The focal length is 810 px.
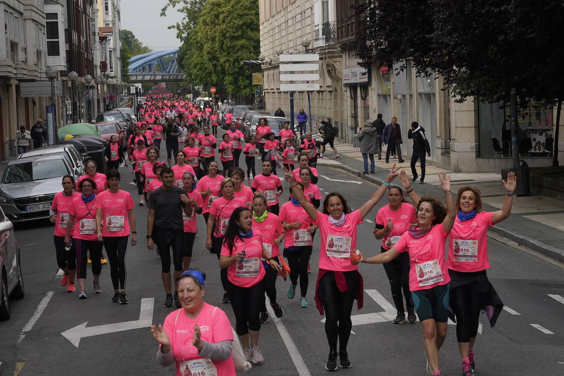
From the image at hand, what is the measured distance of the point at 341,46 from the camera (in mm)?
47094

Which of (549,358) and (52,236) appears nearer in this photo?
(549,358)

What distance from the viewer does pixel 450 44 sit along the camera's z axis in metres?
19.3

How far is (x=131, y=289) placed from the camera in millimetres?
12141

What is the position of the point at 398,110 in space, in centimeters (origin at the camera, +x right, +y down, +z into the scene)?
(537, -357, 3756)

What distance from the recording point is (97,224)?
11.2 m

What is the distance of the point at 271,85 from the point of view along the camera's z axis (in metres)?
79.4

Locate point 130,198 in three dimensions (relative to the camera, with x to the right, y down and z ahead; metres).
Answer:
(-2.13, 0.15, 11.46)

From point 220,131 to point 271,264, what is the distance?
56812 millimetres

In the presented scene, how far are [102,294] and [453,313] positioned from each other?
6.00 metres

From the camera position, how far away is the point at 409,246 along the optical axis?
7465 millimetres

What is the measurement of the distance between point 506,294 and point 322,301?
4.35 metres

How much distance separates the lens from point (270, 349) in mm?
8742

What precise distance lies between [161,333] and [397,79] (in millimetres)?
32536

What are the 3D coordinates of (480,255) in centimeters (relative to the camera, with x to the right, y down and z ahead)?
(191, 65, 782)

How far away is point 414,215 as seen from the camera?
328 inches

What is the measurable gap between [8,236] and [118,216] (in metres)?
1.53

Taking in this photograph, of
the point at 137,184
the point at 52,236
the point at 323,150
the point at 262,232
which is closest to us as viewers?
the point at 262,232

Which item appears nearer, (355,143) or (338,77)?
(355,143)

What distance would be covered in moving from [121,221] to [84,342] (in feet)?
7.10

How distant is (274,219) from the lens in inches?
366

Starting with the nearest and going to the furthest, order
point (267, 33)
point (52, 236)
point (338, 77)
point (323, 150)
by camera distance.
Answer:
point (52, 236)
point (323, 150)
point (338, 77)
point (267, 33)

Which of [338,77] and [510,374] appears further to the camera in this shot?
[338,77]
